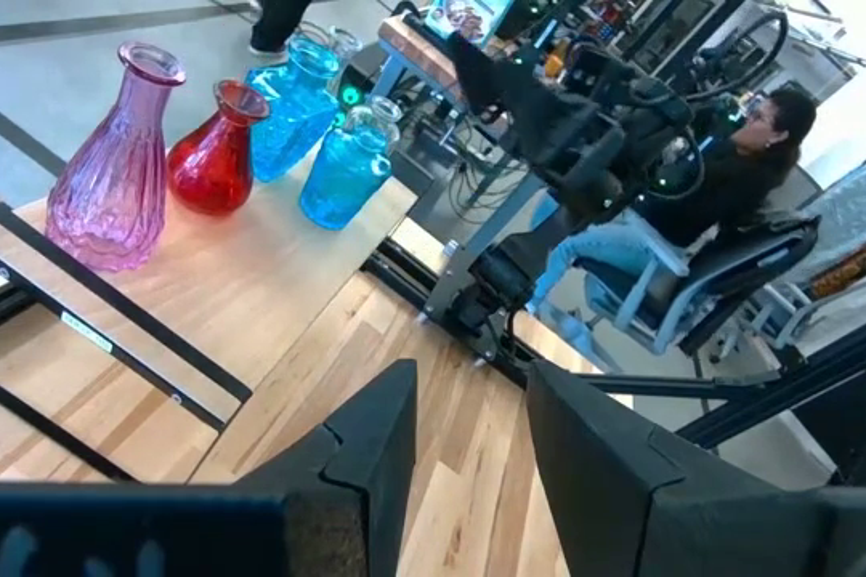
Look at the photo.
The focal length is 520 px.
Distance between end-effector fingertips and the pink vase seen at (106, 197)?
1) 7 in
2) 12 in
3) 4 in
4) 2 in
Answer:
2) 12 in
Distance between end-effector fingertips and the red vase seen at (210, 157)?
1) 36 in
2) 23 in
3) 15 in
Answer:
3) 15 in
